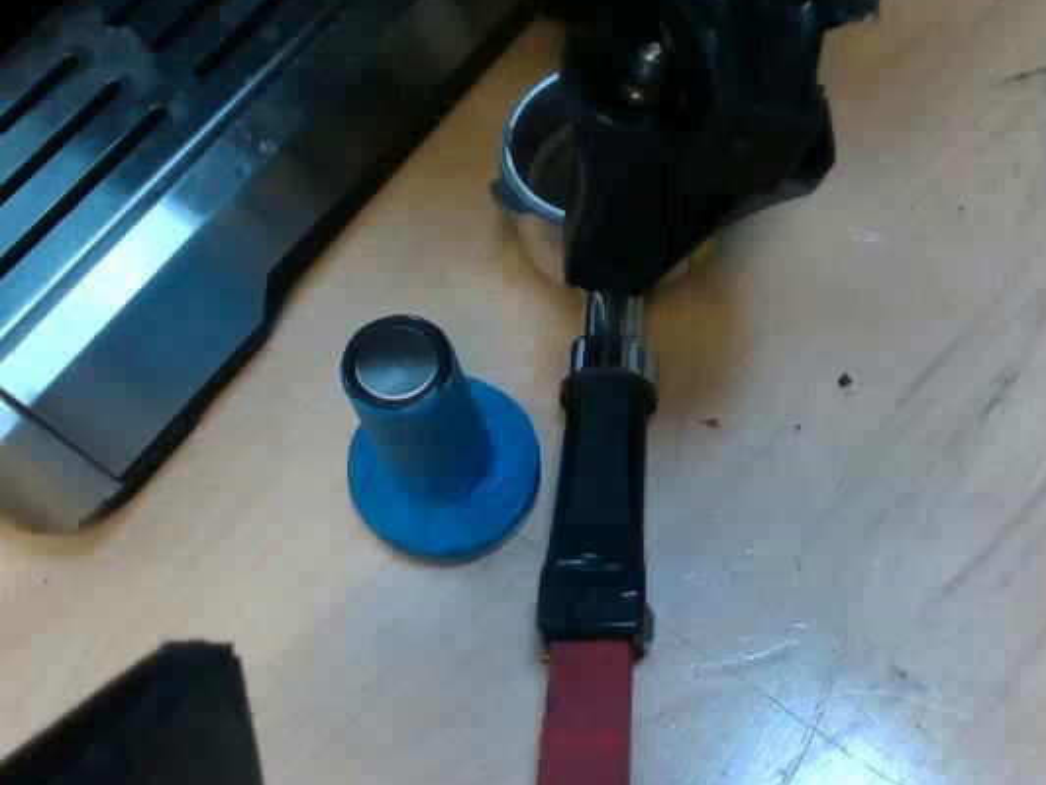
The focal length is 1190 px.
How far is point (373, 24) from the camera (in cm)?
31.8
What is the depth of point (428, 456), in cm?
27.6
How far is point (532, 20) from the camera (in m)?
0.384
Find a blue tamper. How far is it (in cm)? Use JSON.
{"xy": [442, 452], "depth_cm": 27.7}
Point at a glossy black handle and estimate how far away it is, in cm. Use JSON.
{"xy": [591, 599], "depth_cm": 28.1}
